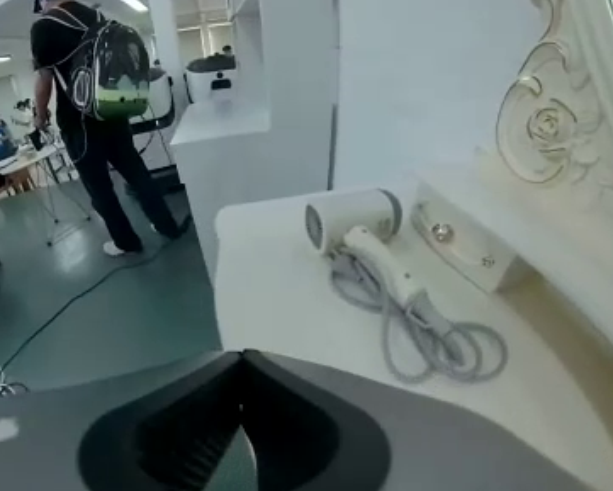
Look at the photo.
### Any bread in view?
No

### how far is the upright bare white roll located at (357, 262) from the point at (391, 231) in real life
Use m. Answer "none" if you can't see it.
none

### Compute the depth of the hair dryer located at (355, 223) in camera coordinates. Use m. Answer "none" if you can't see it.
0.327 m

